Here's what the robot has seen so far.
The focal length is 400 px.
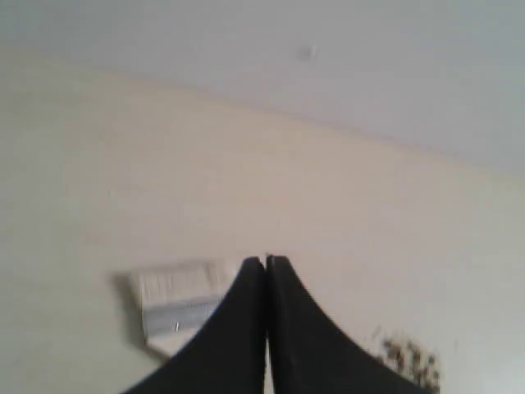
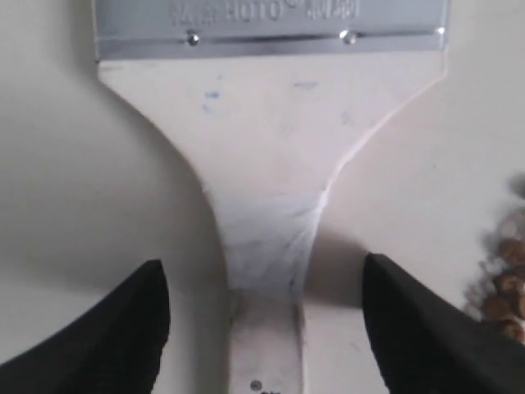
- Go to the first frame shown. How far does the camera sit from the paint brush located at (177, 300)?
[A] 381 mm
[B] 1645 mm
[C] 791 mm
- [A] 381 mm
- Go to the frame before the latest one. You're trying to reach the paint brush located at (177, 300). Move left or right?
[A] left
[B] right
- [A] left
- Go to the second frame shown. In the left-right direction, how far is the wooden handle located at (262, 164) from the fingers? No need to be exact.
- Left by 1 mm.
